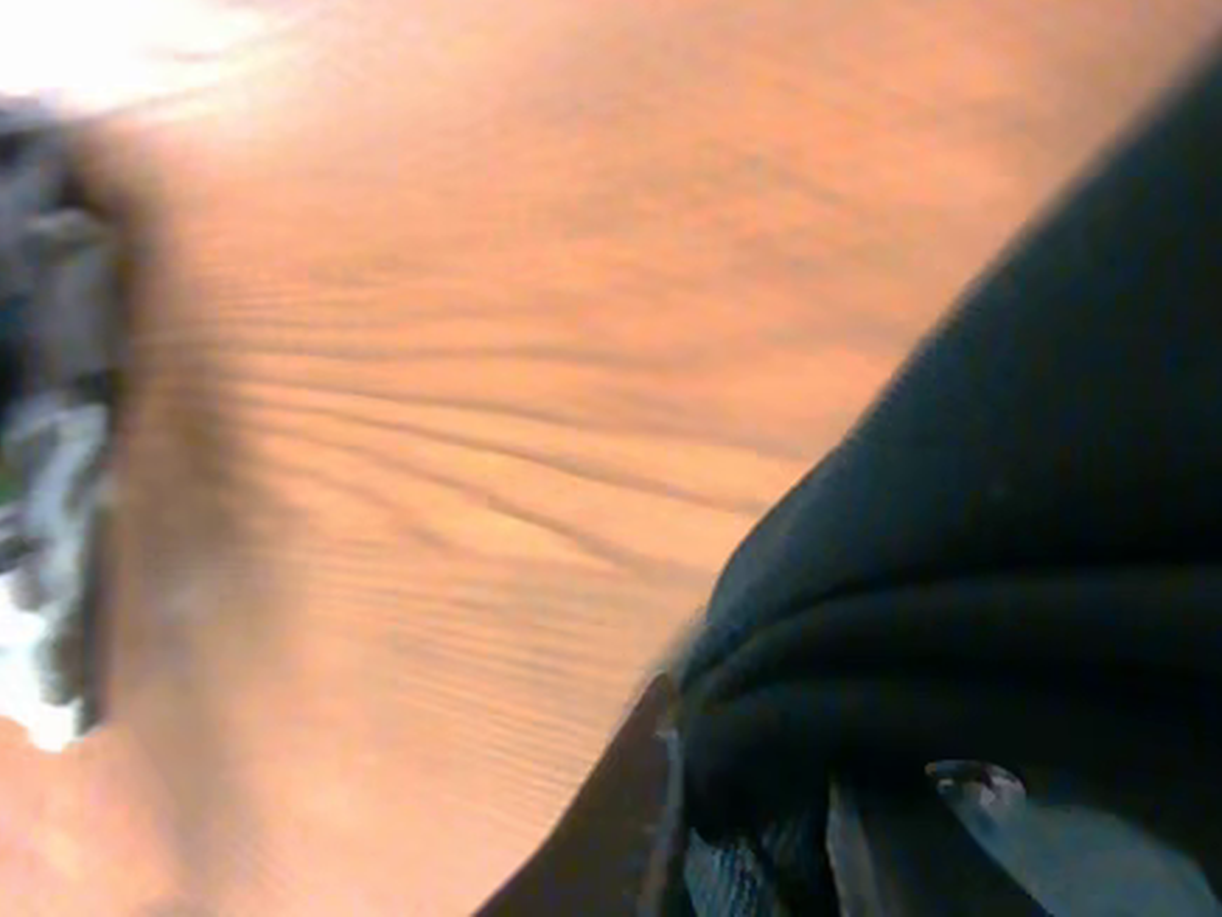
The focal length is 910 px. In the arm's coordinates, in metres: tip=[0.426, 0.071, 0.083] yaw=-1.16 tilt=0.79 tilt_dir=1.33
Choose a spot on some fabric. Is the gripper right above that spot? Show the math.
Fabric: at (1164, 514)
Spot straight below the gripper: (1066, 607)
Offset right in the picture ≈ 0.018 m
Offset up in the picture ≈ 0.018 m
Picture right, in the arm's axes = (cos(yaw), sin(yaw)) = (cos(-1.16), sin(-1.16)) = (0.399, -0.917)
Picture up, in the arm's axes = (-sin(yaw), cos(yaw)) = (0.917, 0.399)
Move = offset right × picture right + offset up × picture up = 0.018 × (0.399, -0.917) + 0.018 × (0.917, 0.399) = (0.024, -0.009) m
Goal = tip + move = (0.426, 0.071) + (0.024, -0.009) = (0.450, 0.062) m
Distance to move = √(0.024² + (-0.009)²) = 0.026 m
Lined up (within 0.02 m)? 0.026 ≥ 0.02, so no
